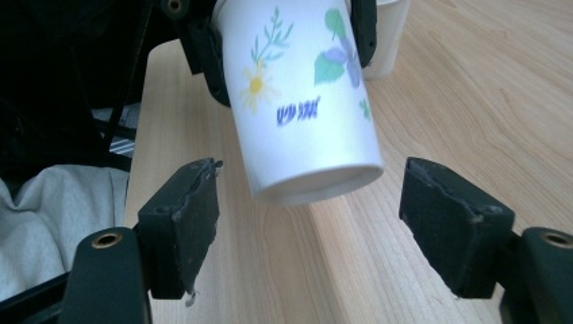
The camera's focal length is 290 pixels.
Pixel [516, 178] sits twenty-one centimetres from the camera.
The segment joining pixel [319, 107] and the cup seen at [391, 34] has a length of twenty-one centimetres.
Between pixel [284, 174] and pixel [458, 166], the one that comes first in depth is pixel [284, 174].
